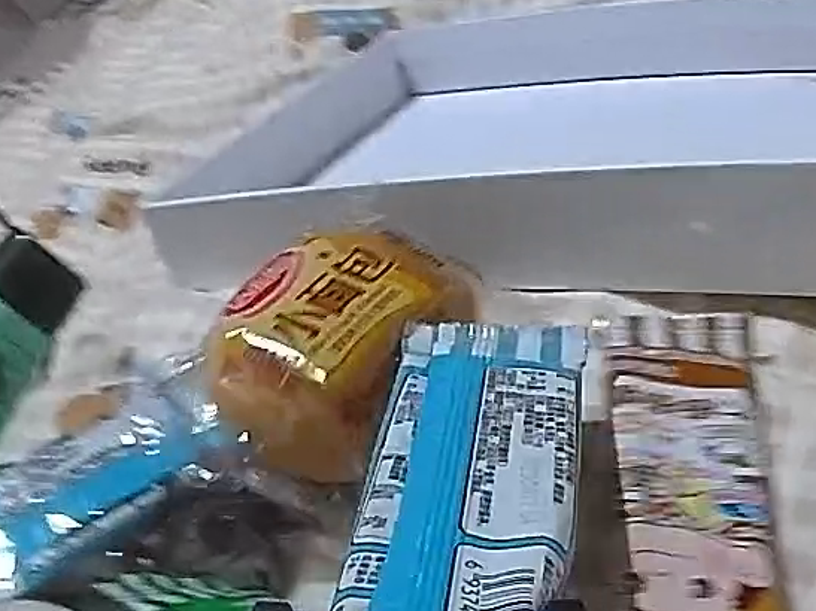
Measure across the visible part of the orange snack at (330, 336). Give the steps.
Physical span ≈ 6.3 cm
Edges: (252, 447), (400, 239)
Span in the image = √((400 − 252)² + (447 − 239)²) = 255 px
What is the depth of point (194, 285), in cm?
34.4
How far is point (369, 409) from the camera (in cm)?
20.3
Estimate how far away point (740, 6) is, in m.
0.36
